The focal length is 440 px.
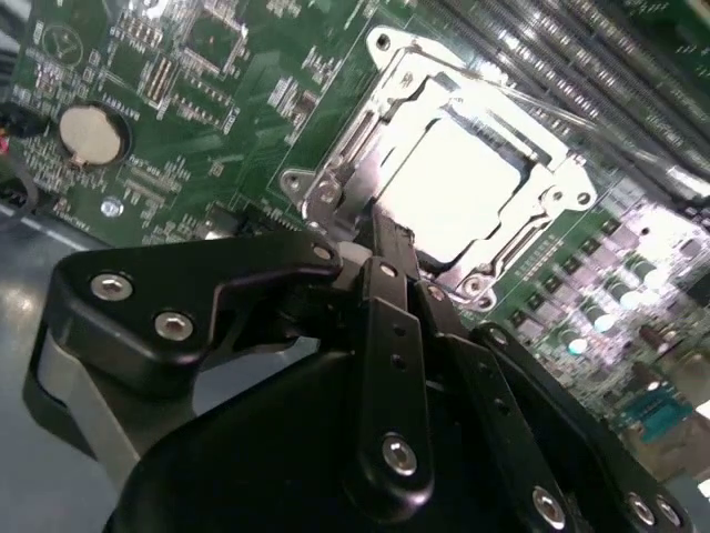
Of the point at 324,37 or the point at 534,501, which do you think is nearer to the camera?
the point at 534,501

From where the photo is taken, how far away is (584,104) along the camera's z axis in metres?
0.15

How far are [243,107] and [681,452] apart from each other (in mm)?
242

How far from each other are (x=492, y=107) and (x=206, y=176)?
105 millimetres

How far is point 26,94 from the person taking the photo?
0.15m

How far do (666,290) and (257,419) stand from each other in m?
0.19

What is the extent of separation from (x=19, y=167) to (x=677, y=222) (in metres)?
0.25

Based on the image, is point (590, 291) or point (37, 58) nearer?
point (37, 58)

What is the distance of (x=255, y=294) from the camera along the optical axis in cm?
9.4

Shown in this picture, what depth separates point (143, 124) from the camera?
15.4 centimetres

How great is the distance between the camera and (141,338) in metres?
0.07

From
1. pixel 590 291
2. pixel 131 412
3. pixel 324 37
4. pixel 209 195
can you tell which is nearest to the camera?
pixel 131 412

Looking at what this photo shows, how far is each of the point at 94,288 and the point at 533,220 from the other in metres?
0.15

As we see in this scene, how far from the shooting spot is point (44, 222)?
0.17 metres

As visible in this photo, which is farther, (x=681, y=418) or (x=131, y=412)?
(x=681, y=418)

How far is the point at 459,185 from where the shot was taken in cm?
15.8

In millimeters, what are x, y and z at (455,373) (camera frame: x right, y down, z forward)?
(22, 23, 93)

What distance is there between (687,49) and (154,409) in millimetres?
169

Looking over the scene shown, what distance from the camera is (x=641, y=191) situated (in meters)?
0.17

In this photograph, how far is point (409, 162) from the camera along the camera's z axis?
15.4 centimetres

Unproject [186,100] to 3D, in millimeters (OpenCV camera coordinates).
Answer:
(-57, -56, 151)

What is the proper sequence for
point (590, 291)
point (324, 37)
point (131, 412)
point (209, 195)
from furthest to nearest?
point (590, 291) → point (209, 195) → point (324, 37) → point (131, 412)

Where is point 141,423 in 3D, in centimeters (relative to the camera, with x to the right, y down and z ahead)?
(-3.1, 2.4, 6.4)
